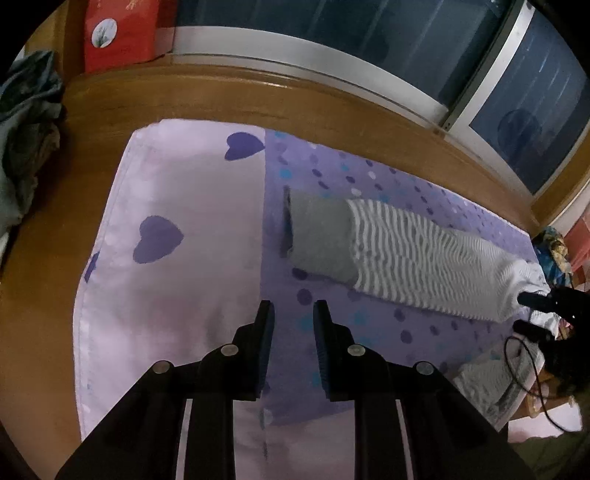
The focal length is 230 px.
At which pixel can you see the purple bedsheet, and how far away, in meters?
(207, 229), 0.153 meters

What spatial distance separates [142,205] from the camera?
14.3 cm

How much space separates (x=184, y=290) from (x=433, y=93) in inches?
19.28

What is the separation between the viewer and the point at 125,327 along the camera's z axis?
0.10m

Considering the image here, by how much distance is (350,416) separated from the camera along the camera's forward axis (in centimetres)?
11.3

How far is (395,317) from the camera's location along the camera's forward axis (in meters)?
0.16

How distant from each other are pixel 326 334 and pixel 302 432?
74mm

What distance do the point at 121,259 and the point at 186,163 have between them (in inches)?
3.94

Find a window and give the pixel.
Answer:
(368, 33)

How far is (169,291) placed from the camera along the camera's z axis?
0.12 metres

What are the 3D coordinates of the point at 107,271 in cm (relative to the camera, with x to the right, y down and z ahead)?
(-12.5, 1.7, 11.3)

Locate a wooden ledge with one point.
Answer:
(257, 99)

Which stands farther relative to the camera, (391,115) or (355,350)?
(391,115)

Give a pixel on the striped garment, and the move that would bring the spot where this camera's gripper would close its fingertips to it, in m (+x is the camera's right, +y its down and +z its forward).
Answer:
(405, 258), offset (0.109, -0.023, 0.071)

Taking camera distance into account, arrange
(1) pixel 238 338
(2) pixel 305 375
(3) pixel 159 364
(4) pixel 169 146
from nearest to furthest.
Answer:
1. (3) pixel 159 364
2. (1) pixel 238 338
3. (2) pixel 305 375
4. (4) pixel 169 146

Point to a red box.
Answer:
(122,33)

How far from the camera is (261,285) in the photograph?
0.14 m

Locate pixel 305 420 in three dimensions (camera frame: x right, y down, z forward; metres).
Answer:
(0.007, 0.104, 0.106)

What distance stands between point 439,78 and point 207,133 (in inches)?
16.34

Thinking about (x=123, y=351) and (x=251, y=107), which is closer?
(x=123, y=351)

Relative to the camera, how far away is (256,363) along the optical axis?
74 millimetres

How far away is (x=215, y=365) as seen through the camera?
6.8 cm
